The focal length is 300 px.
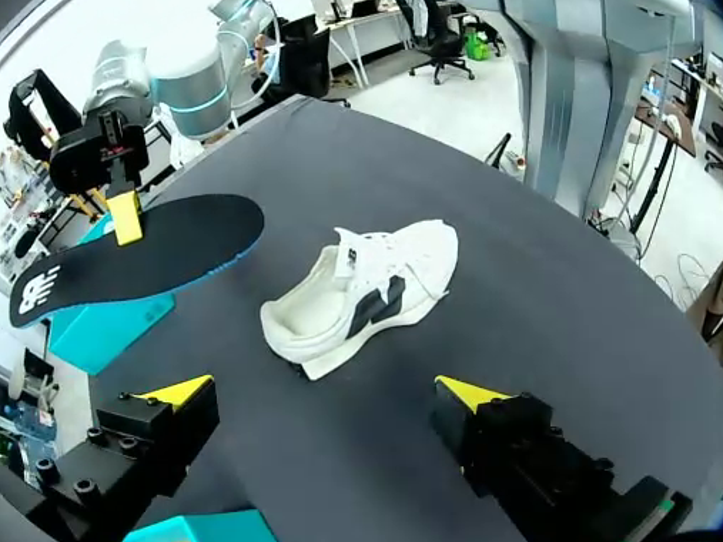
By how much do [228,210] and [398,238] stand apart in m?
0.221

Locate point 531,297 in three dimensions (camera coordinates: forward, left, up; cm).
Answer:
(37.2, -23.8, -3.6)

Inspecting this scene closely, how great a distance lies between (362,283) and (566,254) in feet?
1.078

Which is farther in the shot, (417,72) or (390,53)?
(390,53)

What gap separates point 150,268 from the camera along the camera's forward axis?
0.178 m

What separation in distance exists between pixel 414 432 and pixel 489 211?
36.1cm

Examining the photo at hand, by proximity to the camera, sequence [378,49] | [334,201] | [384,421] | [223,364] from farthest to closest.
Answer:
[378,49] > [334,201] > [223,364] > [384,421]

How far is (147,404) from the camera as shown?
0.060 meters

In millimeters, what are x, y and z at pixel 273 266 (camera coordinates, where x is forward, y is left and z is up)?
(513, 155, 9)

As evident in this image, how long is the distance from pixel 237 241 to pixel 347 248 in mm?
121

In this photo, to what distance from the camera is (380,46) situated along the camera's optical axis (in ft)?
10.243

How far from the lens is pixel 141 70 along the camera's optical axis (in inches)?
9.28

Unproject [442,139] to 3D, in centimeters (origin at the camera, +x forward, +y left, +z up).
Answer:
(187.2, -57.5, 89.1)

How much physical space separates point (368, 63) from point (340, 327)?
397.2 cm

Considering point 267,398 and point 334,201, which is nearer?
point 267,398

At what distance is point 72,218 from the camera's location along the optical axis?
2037 millimetres

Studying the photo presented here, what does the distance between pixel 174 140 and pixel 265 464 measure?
295.0 cm

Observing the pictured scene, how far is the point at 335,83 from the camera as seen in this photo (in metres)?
2.989

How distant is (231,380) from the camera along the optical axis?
1.312ft

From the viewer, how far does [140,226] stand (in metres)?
0.189

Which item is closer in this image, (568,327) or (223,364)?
(568,327)

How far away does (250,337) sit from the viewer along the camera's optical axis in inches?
17.19

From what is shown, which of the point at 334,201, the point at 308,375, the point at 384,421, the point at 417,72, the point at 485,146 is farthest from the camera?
the point at 417,72
